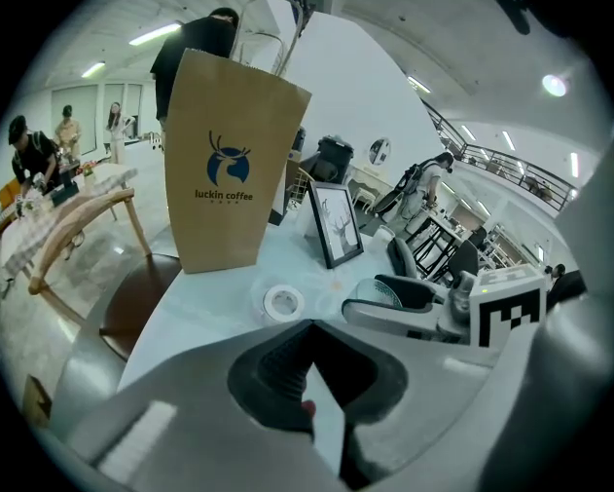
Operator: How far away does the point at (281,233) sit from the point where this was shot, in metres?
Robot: Its depth is about 0.371 metres.
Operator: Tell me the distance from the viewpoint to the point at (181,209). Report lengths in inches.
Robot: That's 5.2 inches.
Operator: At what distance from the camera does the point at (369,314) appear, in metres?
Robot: It's 0.122 metres away.
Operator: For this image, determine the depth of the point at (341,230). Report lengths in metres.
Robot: Looks like 0.359 metres.
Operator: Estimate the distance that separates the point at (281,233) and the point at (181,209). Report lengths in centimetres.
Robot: Looks like 25.1 centimetres.
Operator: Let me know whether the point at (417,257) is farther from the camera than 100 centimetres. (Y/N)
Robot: Y.
